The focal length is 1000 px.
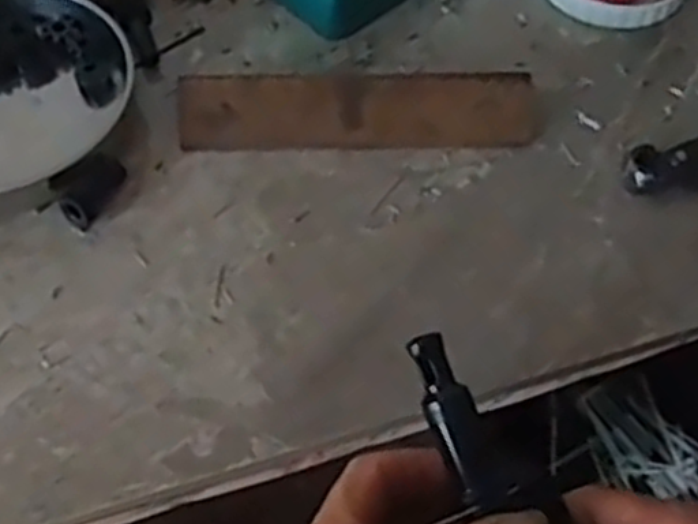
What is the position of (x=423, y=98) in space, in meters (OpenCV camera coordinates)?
(0.038, -0.084, 0.527)

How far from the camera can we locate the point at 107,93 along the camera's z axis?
549 millimetres

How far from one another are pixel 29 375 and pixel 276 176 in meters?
0.161

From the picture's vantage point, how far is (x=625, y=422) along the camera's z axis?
1267 millimetres

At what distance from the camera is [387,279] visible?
1.594 ft

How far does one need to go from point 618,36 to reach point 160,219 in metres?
0.286

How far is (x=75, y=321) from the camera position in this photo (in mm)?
466

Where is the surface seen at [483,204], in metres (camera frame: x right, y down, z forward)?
(0.067, -0.028, 0.513)

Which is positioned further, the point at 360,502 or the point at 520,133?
the point at 520,133

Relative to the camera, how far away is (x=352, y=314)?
0.475 metres

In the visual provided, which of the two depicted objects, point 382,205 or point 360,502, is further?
point 382,205

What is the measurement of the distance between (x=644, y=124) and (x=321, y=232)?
191mm

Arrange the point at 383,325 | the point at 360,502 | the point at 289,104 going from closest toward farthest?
the point at 360,502 → the point at 383,325 → the point at 289,104

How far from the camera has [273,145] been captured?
1.743ft

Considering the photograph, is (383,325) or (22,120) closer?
(383,325)

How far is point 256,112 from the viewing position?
52.6 centimetres

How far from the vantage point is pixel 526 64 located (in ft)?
1.881

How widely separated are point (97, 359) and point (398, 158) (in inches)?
7.32

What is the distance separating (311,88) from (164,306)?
14.0 cm

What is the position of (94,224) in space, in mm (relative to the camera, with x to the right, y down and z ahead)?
(-129, -18, 500)

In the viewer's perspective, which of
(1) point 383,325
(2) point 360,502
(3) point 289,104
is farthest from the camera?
(3) point 289,104

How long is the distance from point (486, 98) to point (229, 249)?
15.6 centimetres

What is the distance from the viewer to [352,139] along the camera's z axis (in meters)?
0.530
